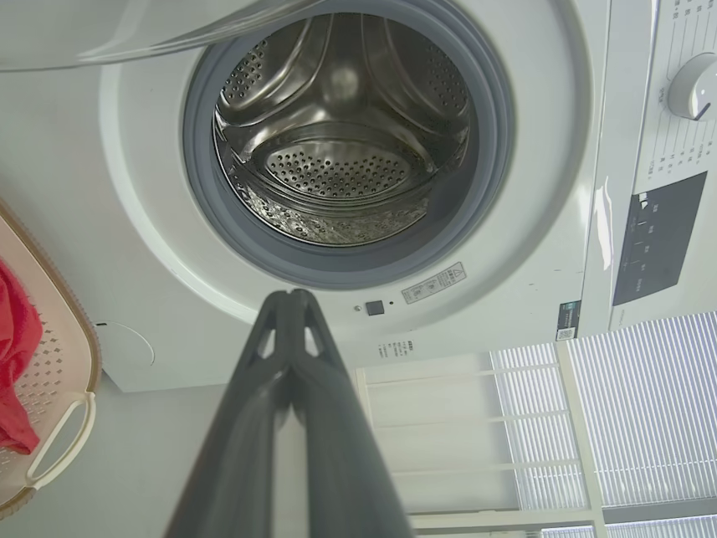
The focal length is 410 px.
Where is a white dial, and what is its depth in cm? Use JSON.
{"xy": [700, 85], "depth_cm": 34.8}
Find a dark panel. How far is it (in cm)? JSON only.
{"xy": [654, 237], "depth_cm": 45.5}
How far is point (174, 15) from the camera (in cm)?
37.3
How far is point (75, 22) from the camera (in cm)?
36.8
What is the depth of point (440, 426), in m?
1.783
